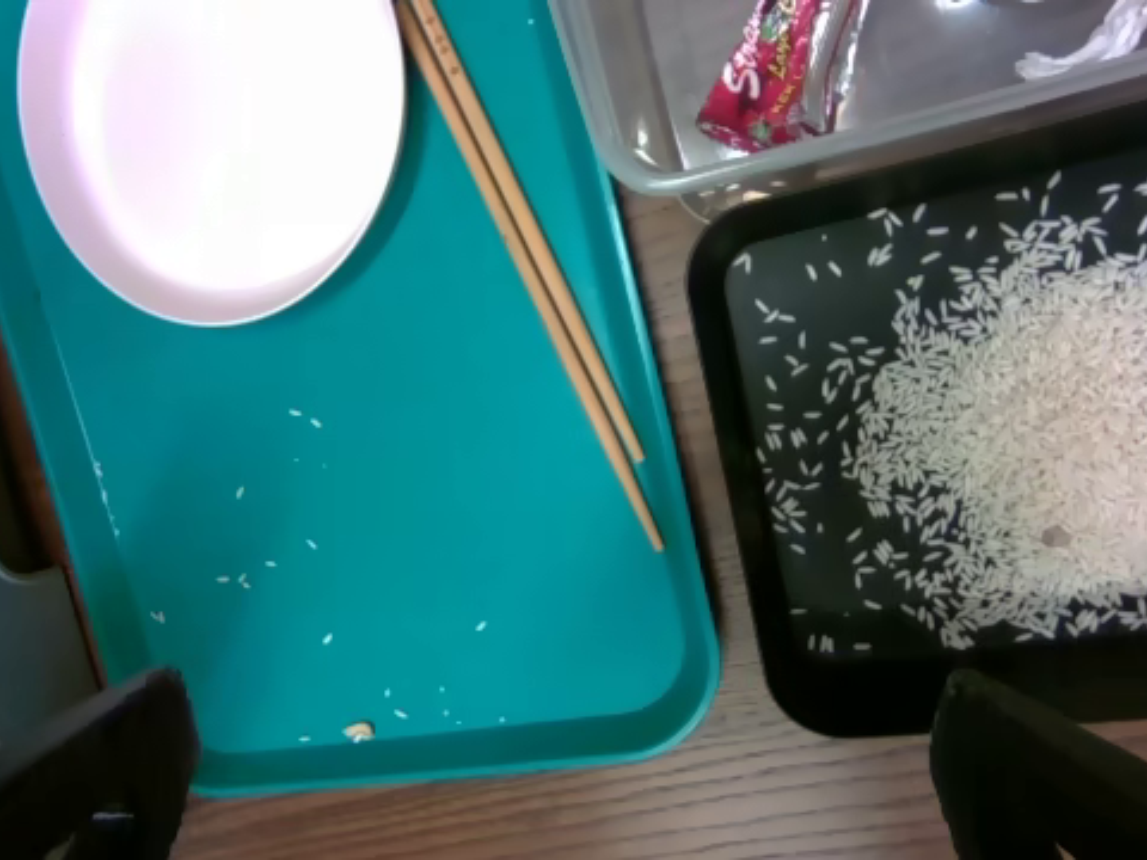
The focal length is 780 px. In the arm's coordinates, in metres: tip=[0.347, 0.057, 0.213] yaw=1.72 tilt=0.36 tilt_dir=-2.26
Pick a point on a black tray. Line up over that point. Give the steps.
Black tray: at (744, 478)
Where the gripper would land: (696, 429)
Gap right in the picture ≈ 0.018 m
Gap up in the picture ≈ -0.019 m
Picture right, in the arm's axes = (cos(yaw), sin(yaw)) = (cos(1.72), sin(1.72)) = (-0.149, 0.989)
Picture up, in the arm's axes = (-sin(yaw), cos(yaw)) = (-0.989, -0.149)
Move = gap right × picture right + gap up × picture up = 0.018 × (-0.149, 0.989) + (-0.019) × (-0.989, -0.149) = (0.016, 0.021) m
Goal = tip + move = (0.347, 0.057) + (0.016, 0.021) = (0.363, 0.078) m
Length of the move = √(0.016² + 0.021²) = 0.026 m
Lined up to begin with (within 0.02 m)? 0.026 ≥ 0.02, so no
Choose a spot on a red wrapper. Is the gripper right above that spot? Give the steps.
Red wrapper: at (773, 70)
Where the gripper would land: (696, 429)
Gap right in the picture ≈ 0.023 m
Gap up in the picture ≈ 0.126 m
Picture right, in the arm's axes = (cos(yaw), sin(yaw)) = (cos(1.72), sin(1.72)) = (-0.149, 0.989)
Picture up, in the arm's axes = (-sin(yaw), cos(yaw)) = (-0.989, -0.149)
Move = gap right × picture right + gap up × picture up = 0.023 × (-0.149, 0.989) + 0.126 × (-0.989, -0.149) = (-0.128, 0.004) m
Goal = tip + move = (0.347, 0.057) + (-0.128, 0.004) = (0.219, 0.061) m
Length of the move = √((-0.128)² + 0.004²) = 0.128 m
Lined up (within 0.02 m)? 0.128 ≥ 0.02, so no
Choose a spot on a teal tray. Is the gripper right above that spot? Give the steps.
Teal tray: at (495, 624)
Where the gripper would land: (696, 429)
Gap right in the picture ≈ -0.083 m
Gap up in the picture ≈ -0.091 m
Picture right, in the arm's axes = (cos(yaw), sin(yaw)) = (cos(1.72), sin(1.72)) = (-0.149, 0.989)
Picture up, in the arm's axes = (-sin(yaw), cos(yaw)) = (-0.989, -0.149)
Move = gap right × picture right + gap up × picture up = -0.083 × (-0.149, 0.989) + (-0.091) × (-0.989, -0.149) = (0.102, -0.069) m
Goal = tip + move = (0.347, 0.057) + (0.102, -0.069) = (0.449, -0.012) m
Length of the move = √(0.102² + (-0.069)²) = 0.123 m
Lined up (within 0.02 m)? 0.123 ≥ 0.02, so no
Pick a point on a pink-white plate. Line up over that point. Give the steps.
Pink-white plate: at (211, 144)
Where the gripper would land: (696, 429)
Gap right in the picture ≈ -0.213 m
Gap up in the picture ≈ 0.116 m
Picture right, in the arm's axes = (cos(yaw), sin(yaw)) = (cos(1.72), sin(1.72)) = (-0.149, 0.989)
Picture up, in the arm's axes = (-sin(yaw), cos(yaw)) = (-0.989, -0.149)
Move = gap right × picture right + gap up × picture up = -0.213 × (-0.149, 0.989) + 0.116 × (-0.989, -0.149) = (-0.083, -0.228) m
Goal = tip + move = (0.347, 0.057) + (-0.083, -0.228) = (0.264, -0.171) m
Length of the move = √((-0.083)² + (-0.228)²) = 0.243 m
Lined up to begin with (within 0.02 m)? 0.243 ≥ 0.02, so no
